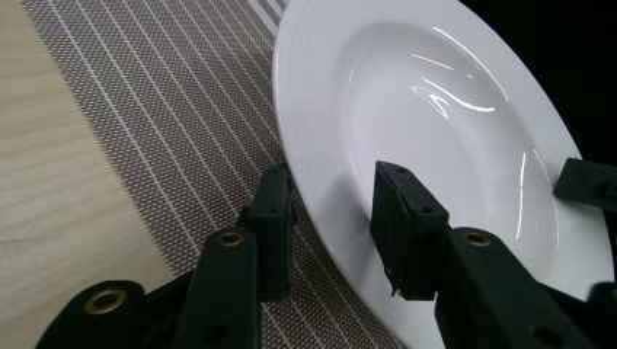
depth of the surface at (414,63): 19 centimeters.
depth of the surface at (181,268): 13 centimeters.
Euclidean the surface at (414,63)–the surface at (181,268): 17 centimeters.
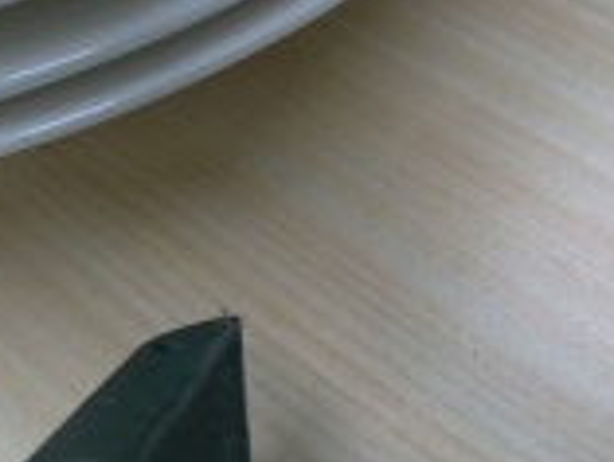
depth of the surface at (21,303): 13 centimeters.
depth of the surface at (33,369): 12 centimeters.
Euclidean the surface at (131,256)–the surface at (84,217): 1 centimeter.
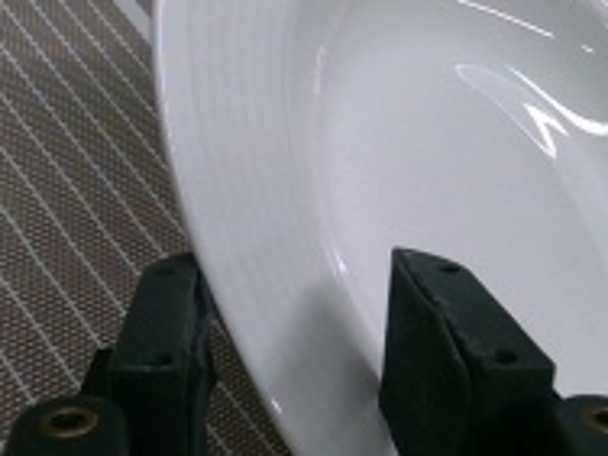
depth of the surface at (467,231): 18 centimeters.
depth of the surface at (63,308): 19 centimeters.
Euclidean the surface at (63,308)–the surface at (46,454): 14 centimeters.
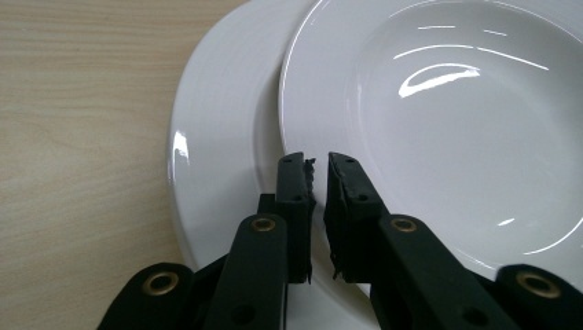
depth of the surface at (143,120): 14 centimeters.
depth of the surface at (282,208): 8 centimeters.
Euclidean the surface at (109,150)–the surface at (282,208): 10 centimeters.
